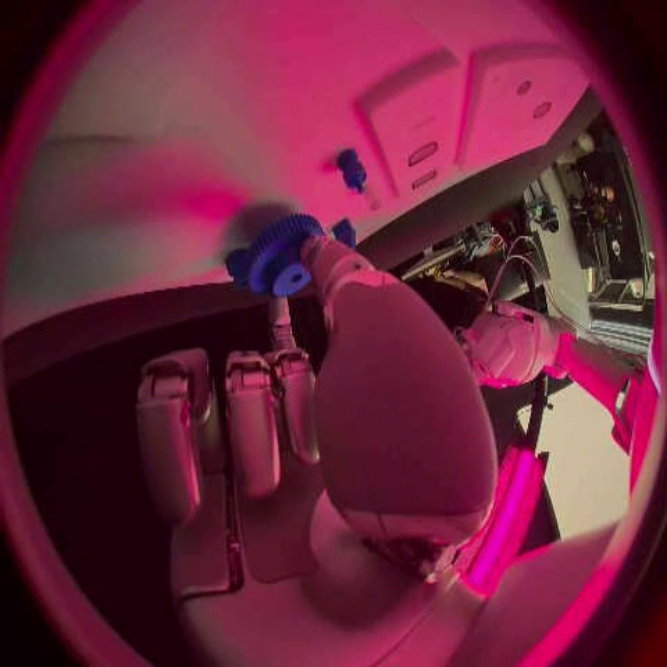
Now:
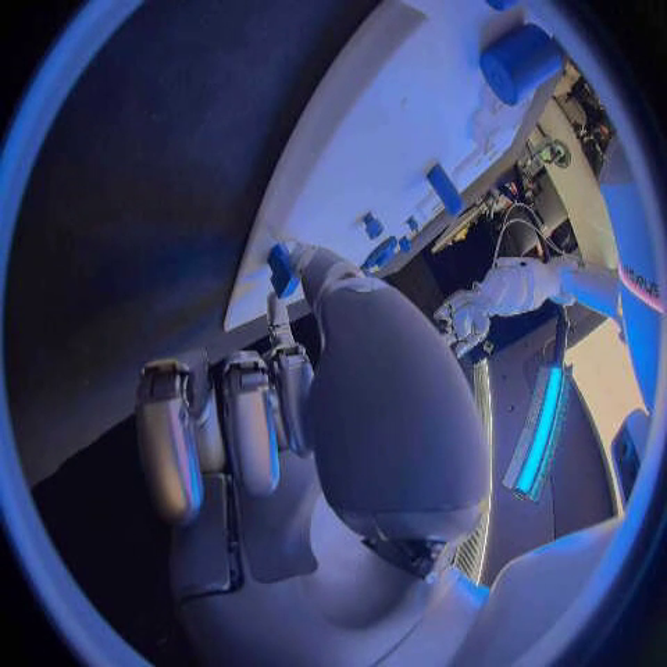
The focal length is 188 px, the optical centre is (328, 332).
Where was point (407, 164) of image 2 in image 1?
out of view
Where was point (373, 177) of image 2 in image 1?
out of view
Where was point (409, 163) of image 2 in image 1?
out of view
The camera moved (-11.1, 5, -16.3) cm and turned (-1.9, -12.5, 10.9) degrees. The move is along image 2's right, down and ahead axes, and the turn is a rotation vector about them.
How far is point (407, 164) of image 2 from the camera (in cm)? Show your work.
Match in image 1: out of view, so can't triangulate
Depth by eye ≈ 10.1 cm
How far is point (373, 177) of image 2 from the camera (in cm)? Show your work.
Match in image 1: out of view, so can't triangulate
Depth by eye ≈ 9.6 cm
